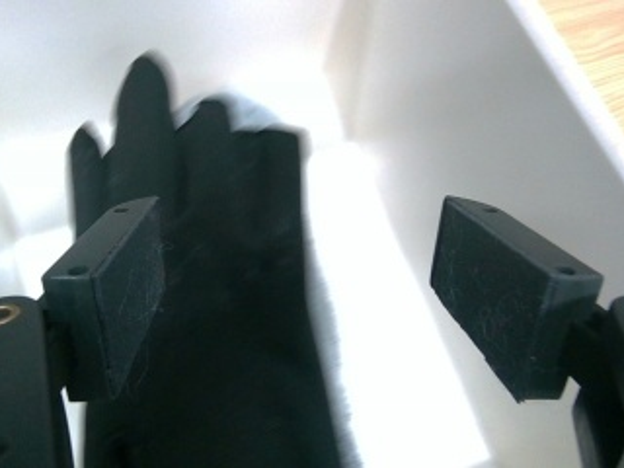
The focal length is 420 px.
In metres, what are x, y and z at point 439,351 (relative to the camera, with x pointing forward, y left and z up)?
(0.253, -0.073, -0.068)

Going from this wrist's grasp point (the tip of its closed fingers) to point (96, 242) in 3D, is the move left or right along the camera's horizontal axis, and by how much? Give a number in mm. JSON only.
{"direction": "left", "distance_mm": 42}

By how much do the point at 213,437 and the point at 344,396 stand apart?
0.07 m

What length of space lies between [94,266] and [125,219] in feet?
0.07

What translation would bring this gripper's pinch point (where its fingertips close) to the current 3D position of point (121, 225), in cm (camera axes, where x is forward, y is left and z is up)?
(-2.6, 4.0, 0.4)

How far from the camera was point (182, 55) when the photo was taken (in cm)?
23.1

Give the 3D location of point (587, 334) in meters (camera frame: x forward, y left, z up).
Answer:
(0.075, -0.046, -0.017)

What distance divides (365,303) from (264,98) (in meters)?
0.15

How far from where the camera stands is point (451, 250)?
0.339 feet

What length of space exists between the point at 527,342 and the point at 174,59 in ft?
0.73

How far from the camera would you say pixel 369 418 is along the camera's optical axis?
0.23 meters

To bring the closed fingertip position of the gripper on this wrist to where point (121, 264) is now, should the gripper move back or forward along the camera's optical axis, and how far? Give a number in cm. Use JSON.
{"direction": "back", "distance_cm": 3.3}

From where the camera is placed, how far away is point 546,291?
3.01 inches

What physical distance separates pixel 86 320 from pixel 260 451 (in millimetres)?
158

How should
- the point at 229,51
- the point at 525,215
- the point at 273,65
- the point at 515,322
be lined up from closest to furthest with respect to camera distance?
the point at 515,322 < the point at 525,215 < the point at 229,51 < the point at 273,65

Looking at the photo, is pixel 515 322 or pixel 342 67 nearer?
pixel 515 322

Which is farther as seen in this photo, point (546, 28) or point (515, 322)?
point (546, 28)

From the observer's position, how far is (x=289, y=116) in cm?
27.8

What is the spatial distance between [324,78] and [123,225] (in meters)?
0.23

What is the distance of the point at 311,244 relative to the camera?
25.7cm

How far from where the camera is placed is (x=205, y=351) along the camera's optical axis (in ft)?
0.69

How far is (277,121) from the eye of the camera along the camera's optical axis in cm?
27.4

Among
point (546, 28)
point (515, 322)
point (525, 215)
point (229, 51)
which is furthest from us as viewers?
point (546, 28)

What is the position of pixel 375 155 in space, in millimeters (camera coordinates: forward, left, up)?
(271, -39, 50)

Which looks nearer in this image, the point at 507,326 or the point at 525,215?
the point at 507,326

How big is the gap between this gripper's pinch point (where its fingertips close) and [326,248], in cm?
14.8

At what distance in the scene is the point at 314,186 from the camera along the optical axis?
0.27 meters
